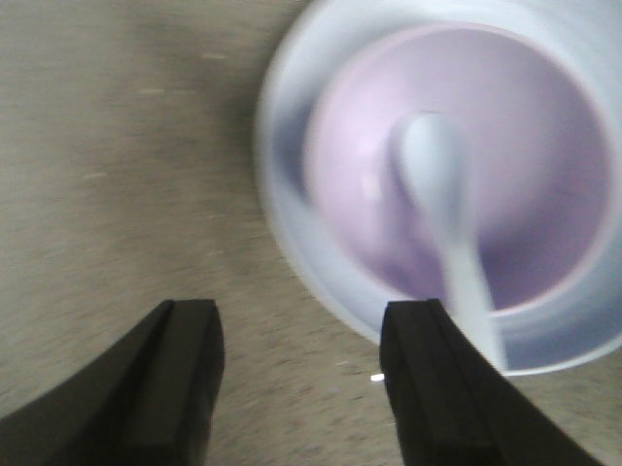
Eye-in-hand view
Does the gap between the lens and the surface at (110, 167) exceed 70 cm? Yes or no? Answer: No
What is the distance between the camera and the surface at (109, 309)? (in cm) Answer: Depth: 30.6 cm.
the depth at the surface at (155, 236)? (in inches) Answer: Roughly 12.0 in from the viewpoint.
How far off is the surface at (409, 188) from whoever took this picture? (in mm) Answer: 266 mm or so.
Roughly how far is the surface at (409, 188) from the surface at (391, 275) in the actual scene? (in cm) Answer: Estimated: 5.8 cm.
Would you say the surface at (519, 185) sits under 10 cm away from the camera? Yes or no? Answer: No
